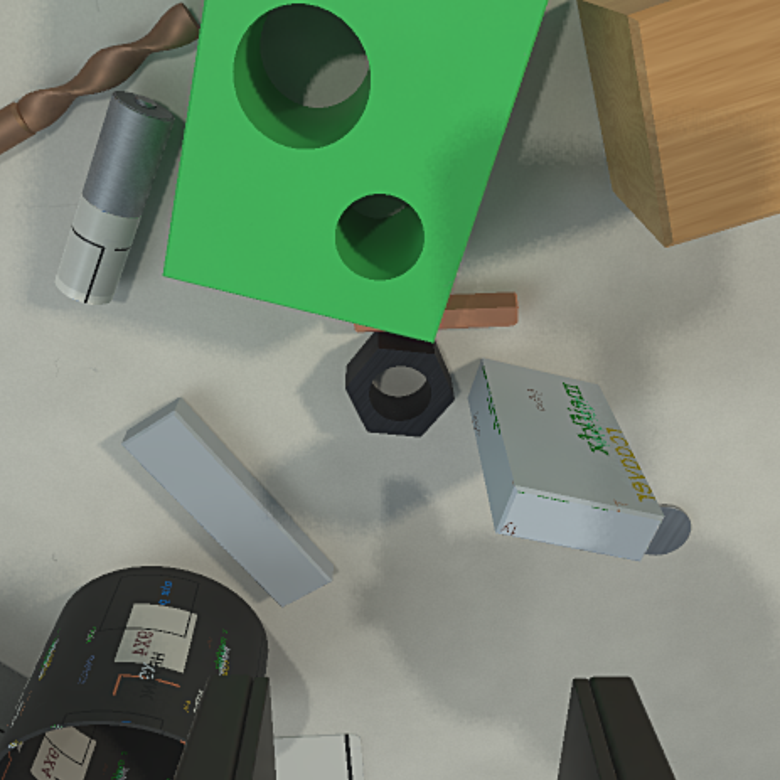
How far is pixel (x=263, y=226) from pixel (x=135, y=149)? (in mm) 44
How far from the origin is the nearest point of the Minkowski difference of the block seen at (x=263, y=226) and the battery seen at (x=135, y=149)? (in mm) 8
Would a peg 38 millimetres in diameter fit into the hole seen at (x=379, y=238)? no
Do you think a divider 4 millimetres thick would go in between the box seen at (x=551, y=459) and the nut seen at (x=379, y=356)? yes
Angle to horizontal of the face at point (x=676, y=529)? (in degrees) 0
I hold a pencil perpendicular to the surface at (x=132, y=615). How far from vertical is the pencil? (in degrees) 89
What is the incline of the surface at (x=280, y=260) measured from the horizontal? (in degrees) 0
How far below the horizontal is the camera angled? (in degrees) 61
